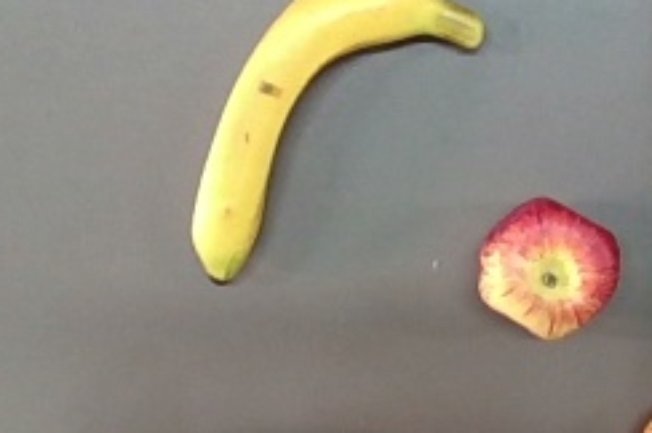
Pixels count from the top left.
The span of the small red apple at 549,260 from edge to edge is 6.5 centimetres.
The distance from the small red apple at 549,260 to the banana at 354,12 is 15.2 centimetres.
